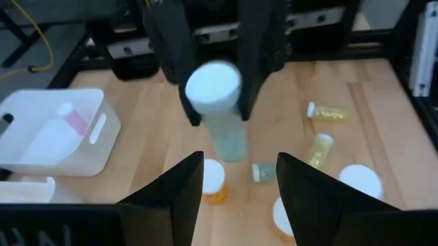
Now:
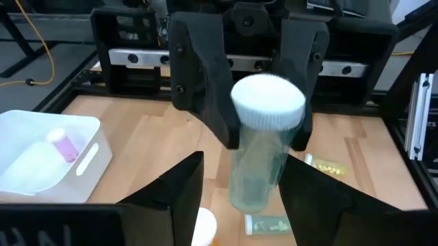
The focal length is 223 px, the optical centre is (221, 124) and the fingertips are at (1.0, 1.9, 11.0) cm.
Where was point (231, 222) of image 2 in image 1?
[239, 172]
